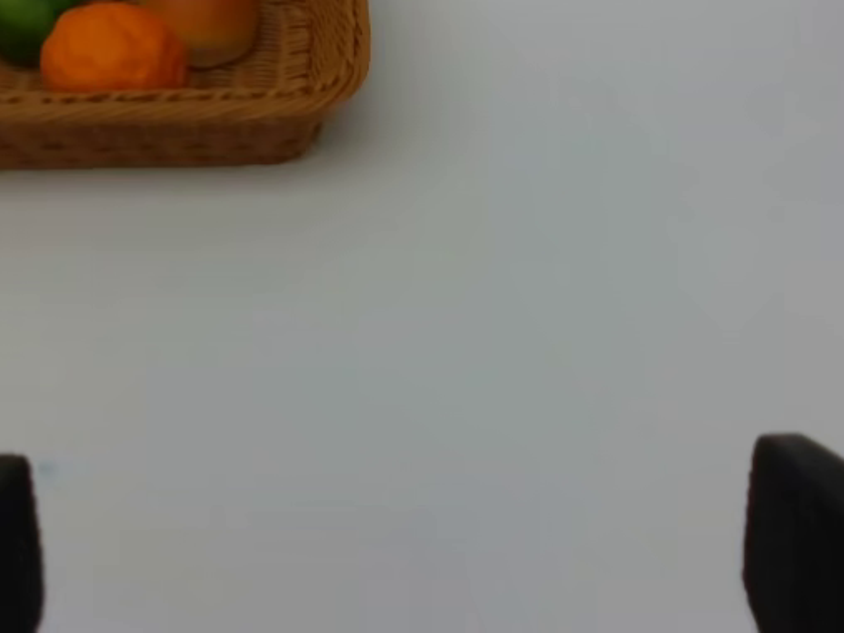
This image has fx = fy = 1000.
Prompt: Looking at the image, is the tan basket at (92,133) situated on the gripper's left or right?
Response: The tan basket at (92,133)? left.

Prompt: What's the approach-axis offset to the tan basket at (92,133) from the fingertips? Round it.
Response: About 0.39 metres, forward only.

